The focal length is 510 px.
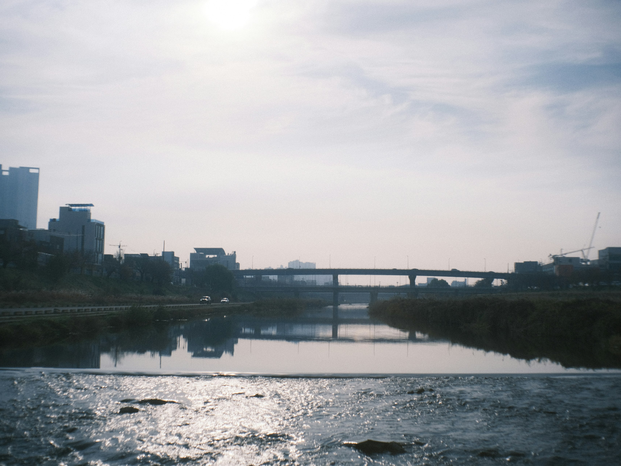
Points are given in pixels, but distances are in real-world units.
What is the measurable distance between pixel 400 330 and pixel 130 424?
33.1 meters

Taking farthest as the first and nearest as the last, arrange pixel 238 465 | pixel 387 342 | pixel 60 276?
pixel 60 276, pixel 387 342, pixel 238 465

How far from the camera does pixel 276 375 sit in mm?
17023

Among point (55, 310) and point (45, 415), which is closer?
point (45, 415)

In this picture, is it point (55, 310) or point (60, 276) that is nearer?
point (55, 310)

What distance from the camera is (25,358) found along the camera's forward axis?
21.0 metres

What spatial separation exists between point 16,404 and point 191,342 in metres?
18.6

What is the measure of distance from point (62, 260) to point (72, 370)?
213 ft

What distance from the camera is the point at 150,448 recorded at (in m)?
9.23

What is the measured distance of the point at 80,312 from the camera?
40.1m

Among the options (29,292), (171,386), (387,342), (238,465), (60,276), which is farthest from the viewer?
(60,276)

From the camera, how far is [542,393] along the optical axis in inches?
545

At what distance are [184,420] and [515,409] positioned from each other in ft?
25.0

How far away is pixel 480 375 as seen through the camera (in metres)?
17.0

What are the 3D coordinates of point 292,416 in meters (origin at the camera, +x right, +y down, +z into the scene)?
(-0.39, 4.09, 11.51)

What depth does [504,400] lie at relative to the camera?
13.0 metres

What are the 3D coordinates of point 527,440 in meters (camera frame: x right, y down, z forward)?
(4.10, 3.92, 9.60)

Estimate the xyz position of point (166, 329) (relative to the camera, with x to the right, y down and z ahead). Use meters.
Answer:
(-10.97, 7.37, 39.64)

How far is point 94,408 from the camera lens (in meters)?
12.0

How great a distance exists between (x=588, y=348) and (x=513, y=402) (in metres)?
14.0

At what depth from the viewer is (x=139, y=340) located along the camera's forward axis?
30.5 meters

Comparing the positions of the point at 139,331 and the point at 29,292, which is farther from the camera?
the point at 29,292

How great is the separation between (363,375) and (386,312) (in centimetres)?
5533
